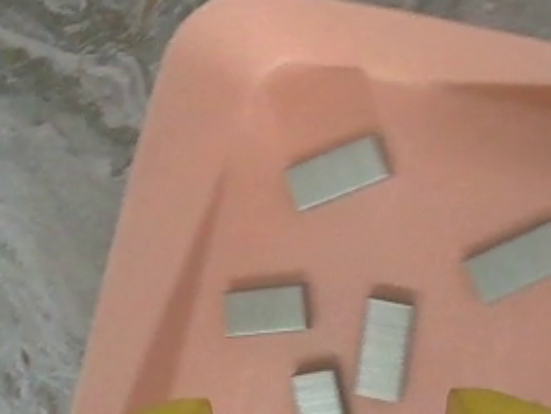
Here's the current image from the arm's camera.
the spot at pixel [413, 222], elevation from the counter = 0 inches
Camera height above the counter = 8 inches
